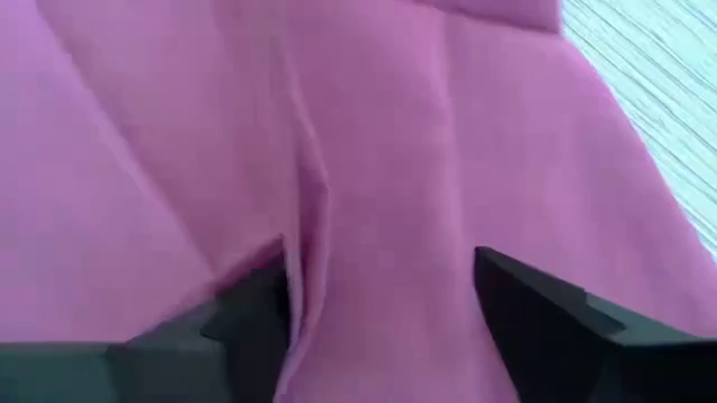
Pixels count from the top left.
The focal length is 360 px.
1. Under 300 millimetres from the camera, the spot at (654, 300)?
Yes.
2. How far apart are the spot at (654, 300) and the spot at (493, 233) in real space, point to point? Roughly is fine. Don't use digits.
Sixty-one millimetres.
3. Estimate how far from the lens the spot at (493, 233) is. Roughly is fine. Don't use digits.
One hundred twenty-six millimetres.
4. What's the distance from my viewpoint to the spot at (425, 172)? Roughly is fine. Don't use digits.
One hundred twenty-seven millimetres.
